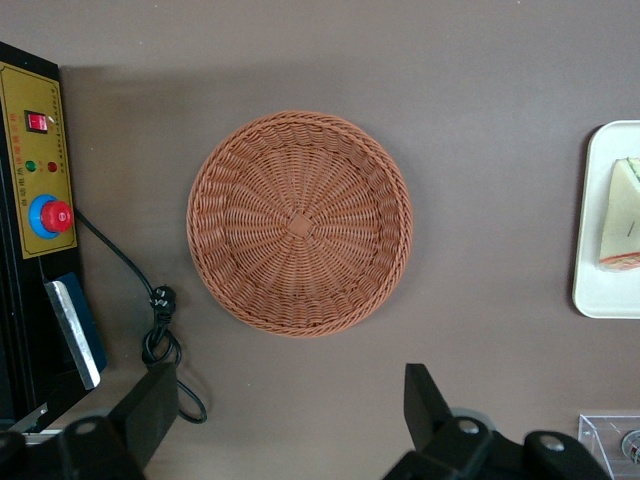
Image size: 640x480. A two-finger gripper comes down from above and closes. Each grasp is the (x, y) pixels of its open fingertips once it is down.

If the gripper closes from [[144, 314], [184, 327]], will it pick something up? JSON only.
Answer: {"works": true}

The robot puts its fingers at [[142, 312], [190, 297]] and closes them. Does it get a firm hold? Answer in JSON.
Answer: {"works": true}

